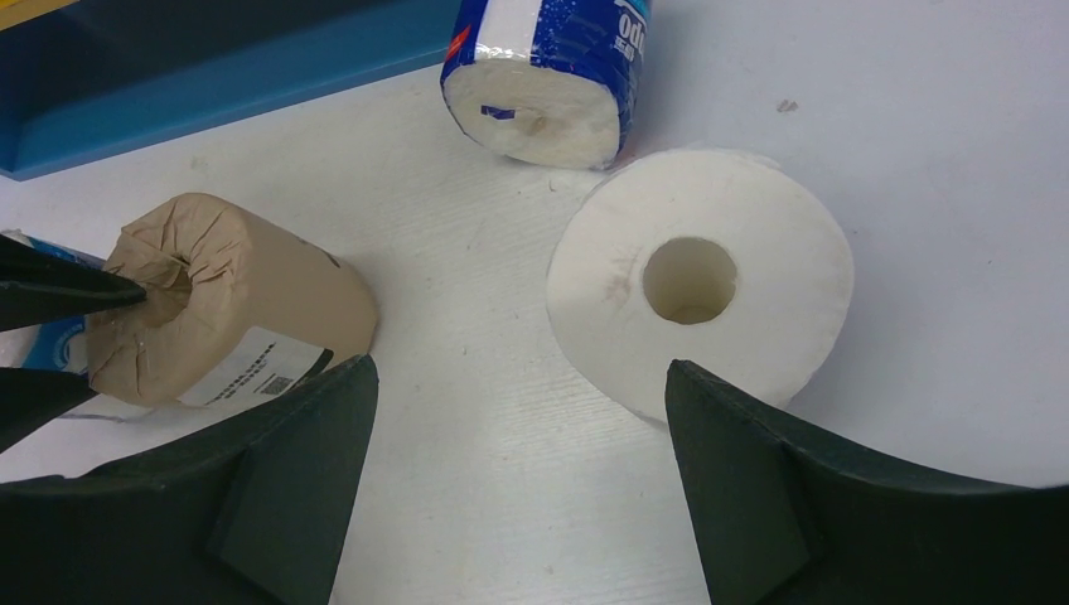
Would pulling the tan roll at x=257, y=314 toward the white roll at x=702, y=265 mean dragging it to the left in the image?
No
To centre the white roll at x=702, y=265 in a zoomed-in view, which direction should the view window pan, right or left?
Right
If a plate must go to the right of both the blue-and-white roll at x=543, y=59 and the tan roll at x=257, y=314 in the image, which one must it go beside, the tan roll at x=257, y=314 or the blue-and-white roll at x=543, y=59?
The blue-and-white roll
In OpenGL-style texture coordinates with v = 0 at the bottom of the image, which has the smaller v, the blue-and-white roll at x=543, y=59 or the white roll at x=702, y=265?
The white roll
